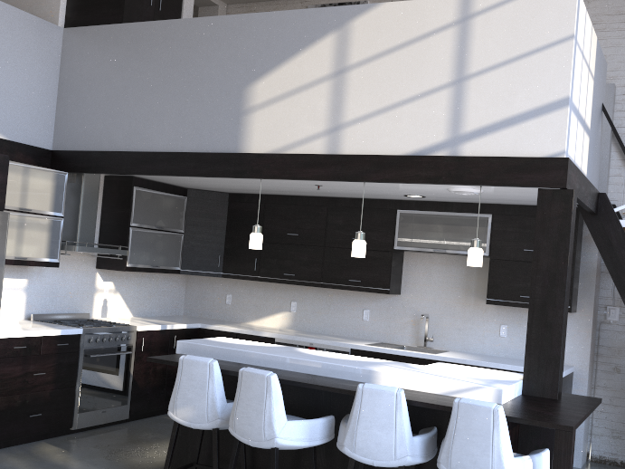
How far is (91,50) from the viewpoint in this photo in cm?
694

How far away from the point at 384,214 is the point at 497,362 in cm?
178

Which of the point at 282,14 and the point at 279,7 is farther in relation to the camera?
the point at 279,7

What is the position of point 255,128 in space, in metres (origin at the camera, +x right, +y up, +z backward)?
(-0.44, 0.82, -6.18)

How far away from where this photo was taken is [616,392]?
7493mm

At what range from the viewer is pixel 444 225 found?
754 cm

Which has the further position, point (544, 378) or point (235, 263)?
point (235, 263)

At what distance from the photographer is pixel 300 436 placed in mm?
4593

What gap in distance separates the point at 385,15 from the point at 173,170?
2.06 meters

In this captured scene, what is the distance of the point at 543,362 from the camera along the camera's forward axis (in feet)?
16.9

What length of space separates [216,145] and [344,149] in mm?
1095

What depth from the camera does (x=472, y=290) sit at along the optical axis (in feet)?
25.3

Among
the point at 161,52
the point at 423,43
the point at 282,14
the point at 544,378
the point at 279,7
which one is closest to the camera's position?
the point at 544,378

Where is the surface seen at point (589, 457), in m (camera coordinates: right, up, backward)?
(2.56, -2.07, -7.55)

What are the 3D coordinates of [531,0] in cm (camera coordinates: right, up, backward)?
(143, 153, -536)

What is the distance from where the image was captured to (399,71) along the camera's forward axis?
5.71 meters

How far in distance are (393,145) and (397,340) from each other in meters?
2.87

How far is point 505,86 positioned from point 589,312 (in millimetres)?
2785

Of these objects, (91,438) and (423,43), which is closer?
(423,43)

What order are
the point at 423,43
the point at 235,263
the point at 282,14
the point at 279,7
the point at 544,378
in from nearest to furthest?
1. the point at 544,378
2. the point at 423,43
3. the point at 282,14
4. the point at 235,263
5. the point at 279,7

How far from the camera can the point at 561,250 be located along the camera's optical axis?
16.9ft

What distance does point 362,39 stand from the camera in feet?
19.2

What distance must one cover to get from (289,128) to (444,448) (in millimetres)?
2766
